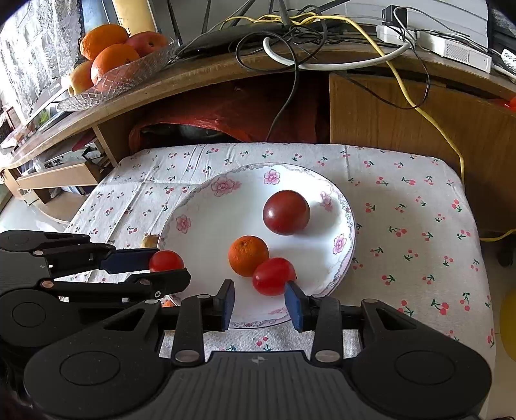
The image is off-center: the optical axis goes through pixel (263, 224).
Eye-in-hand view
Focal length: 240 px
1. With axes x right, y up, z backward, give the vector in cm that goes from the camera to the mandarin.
(-0.9, -2.3, -19.2)
